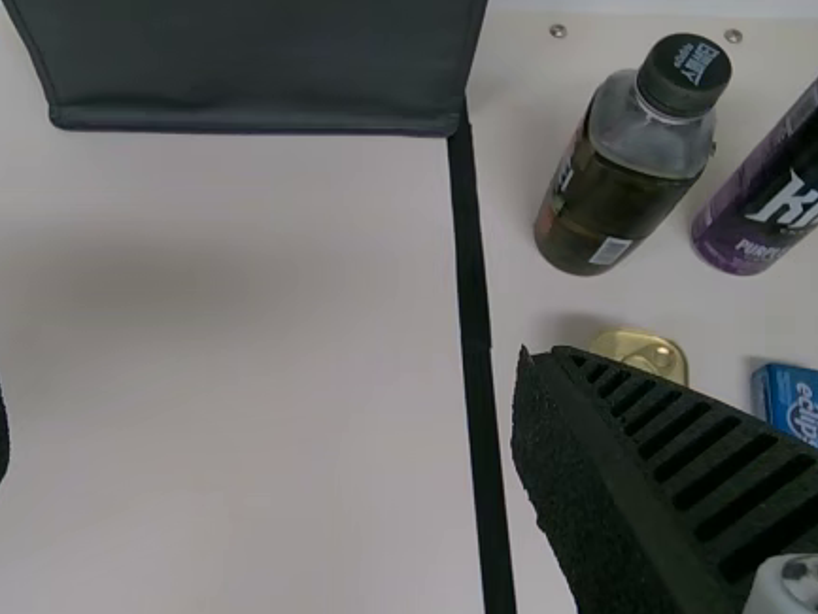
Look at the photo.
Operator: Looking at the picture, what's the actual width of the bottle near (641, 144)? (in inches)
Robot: 2.6 in wide.
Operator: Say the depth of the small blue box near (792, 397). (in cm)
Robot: Roughly 43.2 cm.
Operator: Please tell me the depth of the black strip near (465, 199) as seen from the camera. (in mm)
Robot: That's 523 mm.
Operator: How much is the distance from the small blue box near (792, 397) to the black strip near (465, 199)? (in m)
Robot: About 0.236 m apart.
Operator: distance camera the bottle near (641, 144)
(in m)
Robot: It's about 0.384 m away.
